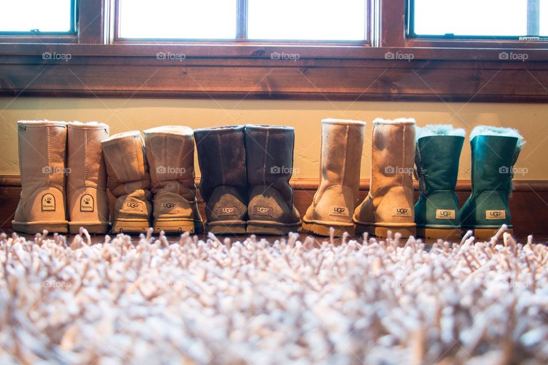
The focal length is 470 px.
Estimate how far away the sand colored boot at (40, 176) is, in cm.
123.7
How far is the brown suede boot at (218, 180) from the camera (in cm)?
124.2
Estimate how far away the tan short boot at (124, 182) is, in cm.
123.7
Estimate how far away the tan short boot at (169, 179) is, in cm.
123.6
